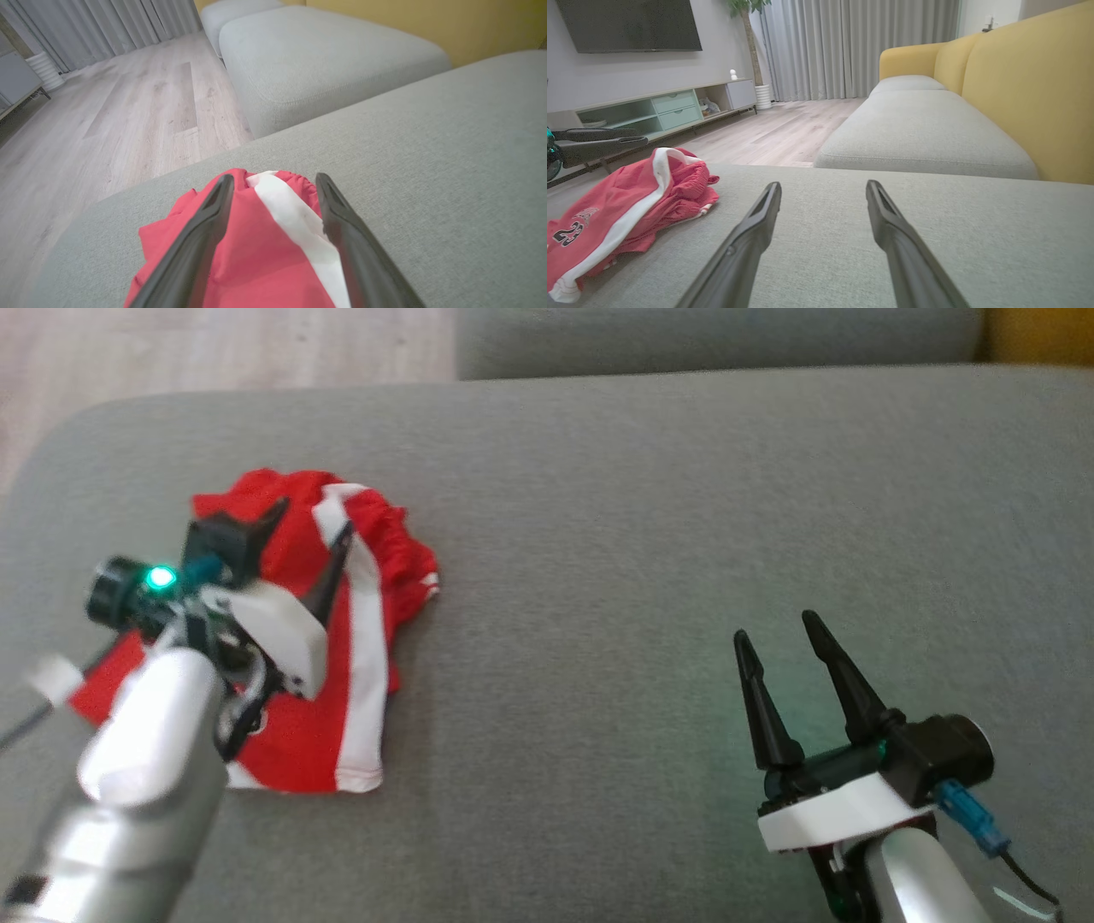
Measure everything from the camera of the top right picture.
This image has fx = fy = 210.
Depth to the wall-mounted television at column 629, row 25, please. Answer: Approximately 172.0 cm.
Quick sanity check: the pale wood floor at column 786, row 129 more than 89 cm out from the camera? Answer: Yes.
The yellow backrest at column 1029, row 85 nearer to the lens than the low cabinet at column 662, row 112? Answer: Yes.
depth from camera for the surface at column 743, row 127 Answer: Approximately 246.7 cm.
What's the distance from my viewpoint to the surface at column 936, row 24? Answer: Approximately 278.6 cm.
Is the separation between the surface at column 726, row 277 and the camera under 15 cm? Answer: Yes.
